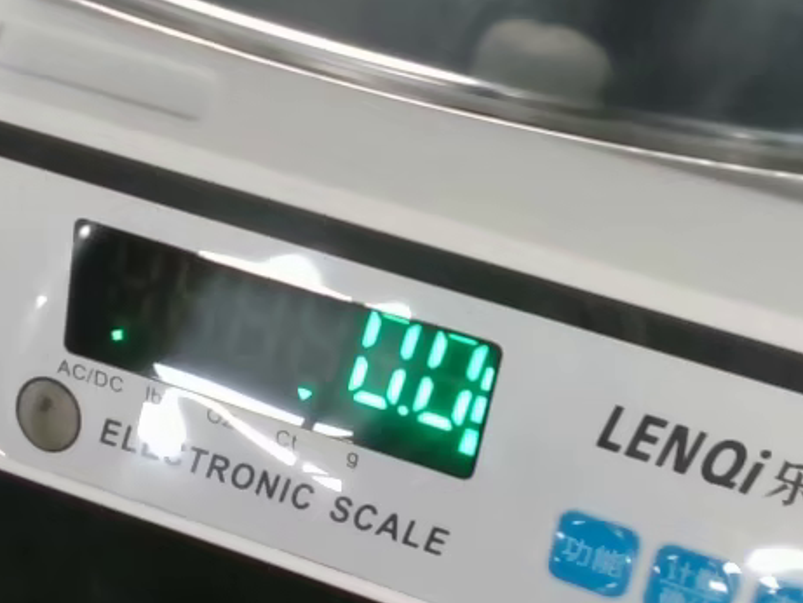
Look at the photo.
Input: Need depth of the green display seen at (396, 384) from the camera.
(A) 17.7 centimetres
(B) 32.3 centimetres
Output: A
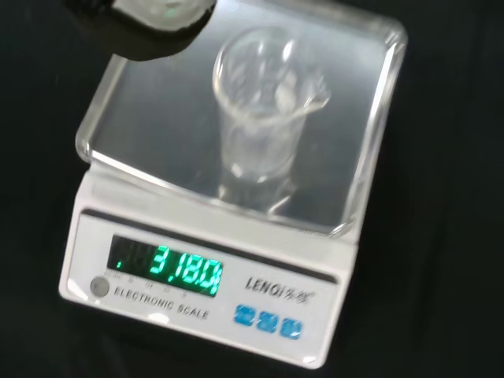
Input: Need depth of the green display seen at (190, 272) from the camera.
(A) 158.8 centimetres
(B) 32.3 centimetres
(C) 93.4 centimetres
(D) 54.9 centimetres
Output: B
